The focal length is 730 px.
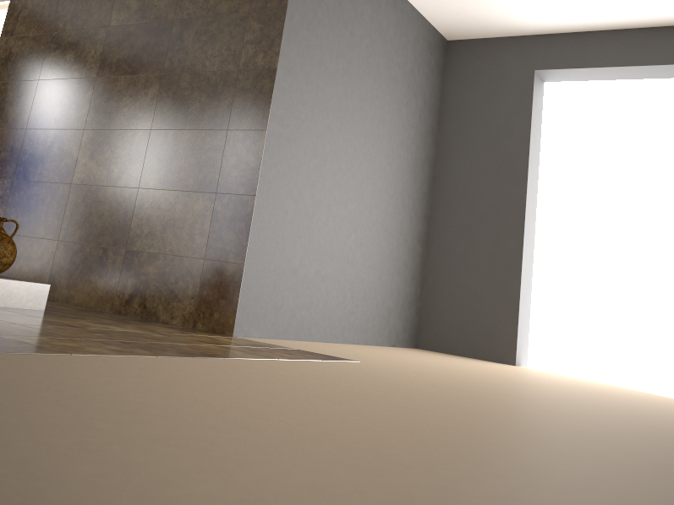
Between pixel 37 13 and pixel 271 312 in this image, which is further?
pixel 37 13

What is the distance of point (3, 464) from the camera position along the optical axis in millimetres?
889

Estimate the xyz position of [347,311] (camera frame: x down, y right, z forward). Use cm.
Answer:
(36, 6, 483)

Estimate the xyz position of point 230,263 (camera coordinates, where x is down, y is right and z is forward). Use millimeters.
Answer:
(50, -554, 3878)

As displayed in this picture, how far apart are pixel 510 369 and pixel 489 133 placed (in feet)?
6.07

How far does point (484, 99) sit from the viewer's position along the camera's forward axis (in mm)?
5778

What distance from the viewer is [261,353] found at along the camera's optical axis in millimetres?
3033

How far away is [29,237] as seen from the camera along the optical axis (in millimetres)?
4682

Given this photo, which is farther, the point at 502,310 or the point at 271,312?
the point at 502,310

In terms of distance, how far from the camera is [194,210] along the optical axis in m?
4.04

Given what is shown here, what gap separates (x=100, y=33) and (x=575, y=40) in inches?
139

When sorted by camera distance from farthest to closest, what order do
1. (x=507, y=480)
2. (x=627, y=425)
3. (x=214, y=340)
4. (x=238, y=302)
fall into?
(x=238, y=302) > (x=214, y=340) > (x=627, y=425) > (x=507, y=480)

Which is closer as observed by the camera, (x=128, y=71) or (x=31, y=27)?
(x=128, y=71)

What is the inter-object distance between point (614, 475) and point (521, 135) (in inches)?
173

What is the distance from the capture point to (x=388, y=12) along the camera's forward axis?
5.01 metres

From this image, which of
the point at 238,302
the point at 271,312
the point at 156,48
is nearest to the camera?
the point at 238,302

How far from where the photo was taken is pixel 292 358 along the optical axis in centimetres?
302

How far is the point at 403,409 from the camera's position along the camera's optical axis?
1.99 m

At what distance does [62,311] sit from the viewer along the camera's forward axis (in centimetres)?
370

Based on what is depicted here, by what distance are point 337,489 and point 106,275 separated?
3.53m

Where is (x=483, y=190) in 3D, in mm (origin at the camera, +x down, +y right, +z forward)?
(-481, 1127, 5706)

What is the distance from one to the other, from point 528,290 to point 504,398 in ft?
9.93

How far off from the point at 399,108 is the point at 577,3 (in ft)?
4.76
